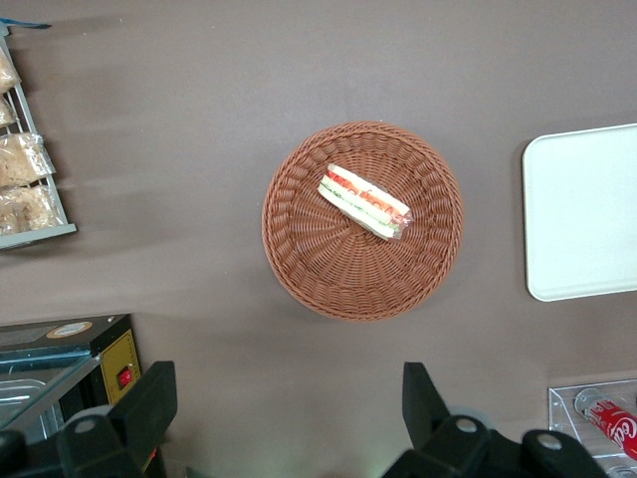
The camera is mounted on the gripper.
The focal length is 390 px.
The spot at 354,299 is 0.023 m above the work surface.
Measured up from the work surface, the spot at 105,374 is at 0.105 m.
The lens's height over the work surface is 0.611 m.
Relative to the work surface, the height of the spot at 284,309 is 0.000 m.
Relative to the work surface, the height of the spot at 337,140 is 0.041 m.
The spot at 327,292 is 0.020 m above the work surface.
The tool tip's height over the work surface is 0.460 m.
